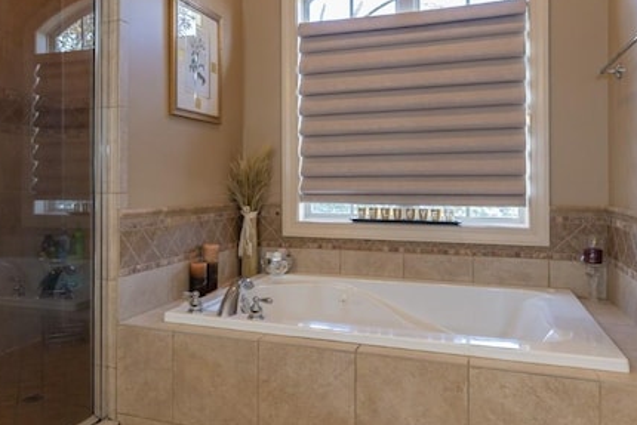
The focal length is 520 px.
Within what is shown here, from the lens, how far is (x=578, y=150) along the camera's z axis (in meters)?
2.66

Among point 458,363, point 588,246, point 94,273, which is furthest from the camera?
point 588,246

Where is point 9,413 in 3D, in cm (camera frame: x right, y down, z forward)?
(-107, 70, 180)

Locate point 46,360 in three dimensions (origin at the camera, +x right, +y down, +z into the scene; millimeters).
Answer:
(-1023, 555, 1948)

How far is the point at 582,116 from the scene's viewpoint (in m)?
2.64

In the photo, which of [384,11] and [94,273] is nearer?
[94,273]

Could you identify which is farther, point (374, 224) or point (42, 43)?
point (374, 224)

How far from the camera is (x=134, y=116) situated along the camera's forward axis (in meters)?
2.17

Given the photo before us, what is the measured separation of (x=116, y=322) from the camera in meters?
2.10

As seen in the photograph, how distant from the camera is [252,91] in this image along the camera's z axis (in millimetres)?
3111

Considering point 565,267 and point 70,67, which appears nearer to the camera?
point 70,67

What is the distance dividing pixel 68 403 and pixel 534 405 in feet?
5.43

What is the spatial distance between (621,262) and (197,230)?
194 centimetres

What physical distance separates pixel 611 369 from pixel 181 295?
1739mm

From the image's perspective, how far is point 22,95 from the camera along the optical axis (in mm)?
1795

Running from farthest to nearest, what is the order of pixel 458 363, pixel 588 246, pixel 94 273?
1. pixel 588 246
2. pixel 94 273
3. pixel 458 363

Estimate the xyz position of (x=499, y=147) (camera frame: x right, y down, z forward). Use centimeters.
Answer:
(92, -34, 271)

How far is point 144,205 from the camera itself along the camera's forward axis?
225 centimetres

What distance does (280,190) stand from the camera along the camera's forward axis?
10.1ft

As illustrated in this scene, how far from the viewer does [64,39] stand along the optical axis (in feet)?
6.35

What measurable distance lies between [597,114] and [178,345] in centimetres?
223

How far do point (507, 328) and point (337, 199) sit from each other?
1.09 metres

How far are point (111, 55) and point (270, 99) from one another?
1.17m
